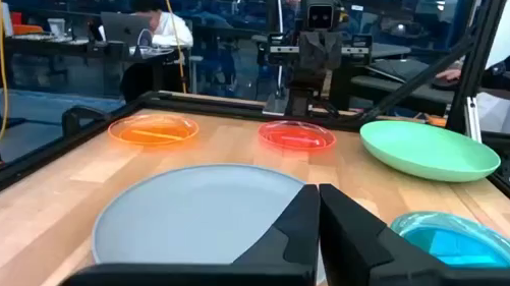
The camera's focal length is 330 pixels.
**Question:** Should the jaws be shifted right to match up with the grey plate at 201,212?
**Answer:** no

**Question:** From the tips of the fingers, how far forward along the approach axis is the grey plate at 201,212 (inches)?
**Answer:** 9.6

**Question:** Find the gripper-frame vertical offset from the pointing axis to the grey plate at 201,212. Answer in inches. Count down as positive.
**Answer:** 6.3

